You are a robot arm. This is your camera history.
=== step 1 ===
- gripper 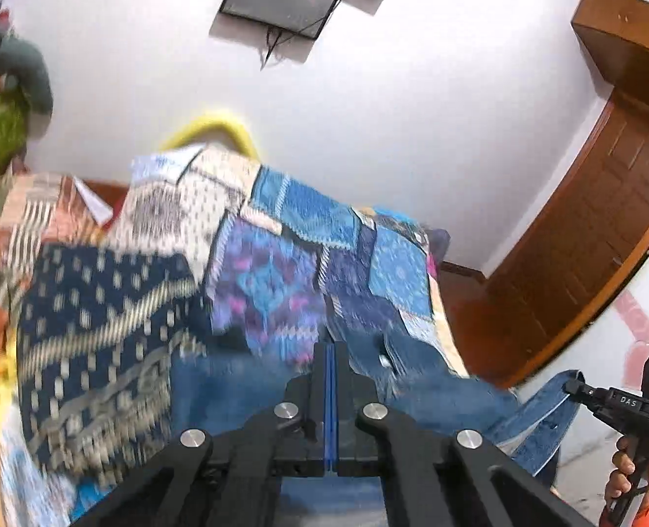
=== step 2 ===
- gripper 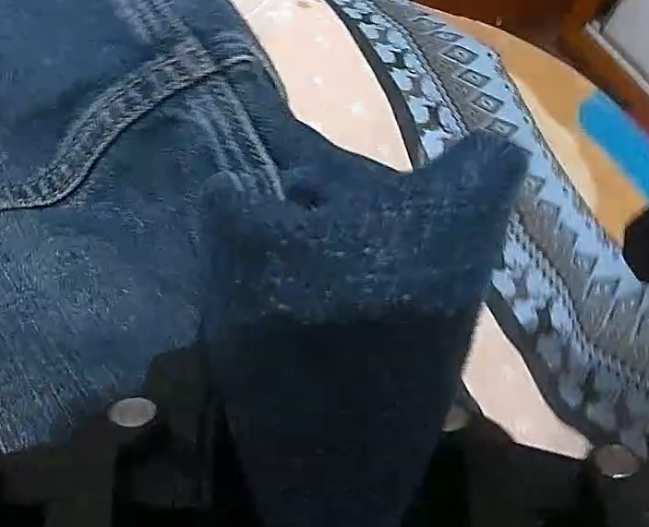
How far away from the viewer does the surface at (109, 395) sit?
118 mm
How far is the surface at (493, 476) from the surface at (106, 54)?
140 mm
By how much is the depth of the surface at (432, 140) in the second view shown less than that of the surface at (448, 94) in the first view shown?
996 mm
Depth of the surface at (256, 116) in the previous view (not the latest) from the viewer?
1133 mm
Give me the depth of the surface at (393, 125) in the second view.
217 mm
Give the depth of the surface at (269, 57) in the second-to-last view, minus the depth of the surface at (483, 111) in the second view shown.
729 mm
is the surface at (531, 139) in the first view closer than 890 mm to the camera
No
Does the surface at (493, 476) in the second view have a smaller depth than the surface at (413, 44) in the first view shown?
Yes
